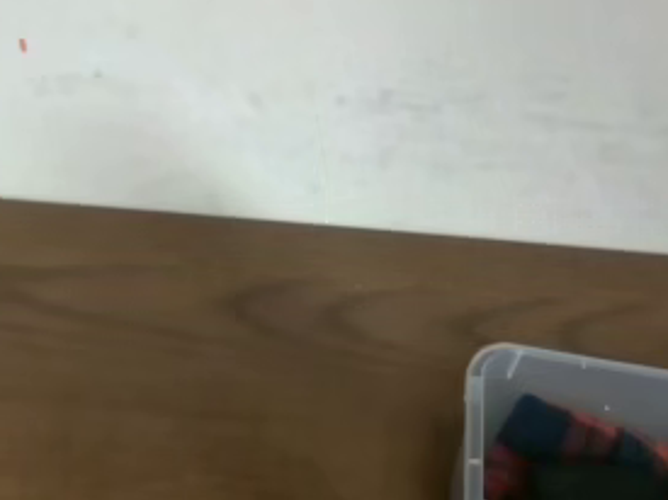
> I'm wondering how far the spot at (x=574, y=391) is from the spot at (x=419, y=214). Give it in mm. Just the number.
260
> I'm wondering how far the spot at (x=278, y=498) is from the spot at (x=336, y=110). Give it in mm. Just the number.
312
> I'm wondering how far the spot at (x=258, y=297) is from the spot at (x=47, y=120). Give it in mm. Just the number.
231
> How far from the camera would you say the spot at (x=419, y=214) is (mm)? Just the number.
737
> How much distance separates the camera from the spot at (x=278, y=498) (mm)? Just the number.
564
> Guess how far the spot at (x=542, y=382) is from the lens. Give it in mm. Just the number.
524
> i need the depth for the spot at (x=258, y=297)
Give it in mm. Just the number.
684
